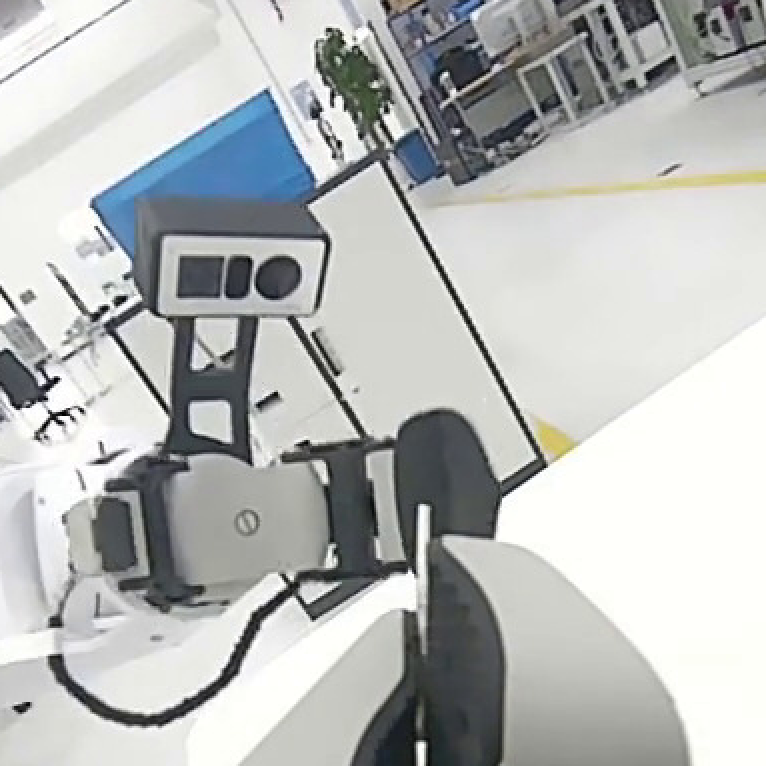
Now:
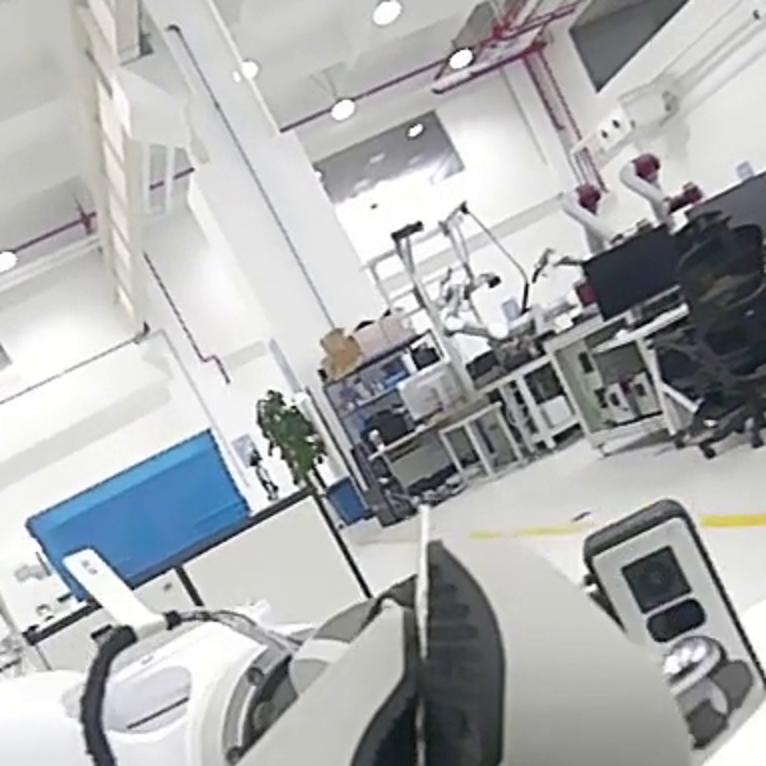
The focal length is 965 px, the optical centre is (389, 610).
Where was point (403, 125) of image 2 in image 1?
out of view
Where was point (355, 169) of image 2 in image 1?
out of view
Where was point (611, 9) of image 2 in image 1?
out of view
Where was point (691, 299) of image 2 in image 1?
out of view
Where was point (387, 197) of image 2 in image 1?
out of view
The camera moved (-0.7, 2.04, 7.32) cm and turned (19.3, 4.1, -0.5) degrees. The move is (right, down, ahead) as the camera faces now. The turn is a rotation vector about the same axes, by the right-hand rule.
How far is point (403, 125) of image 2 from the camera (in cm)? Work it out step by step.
Match in image 1: out of view, so can't triangulate
Depth by eye ≈ 700.2 cm
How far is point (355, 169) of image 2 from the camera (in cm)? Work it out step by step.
Match in image 1: out of view, so can't triangulate
Depth by eye ≈ 694.8 cm
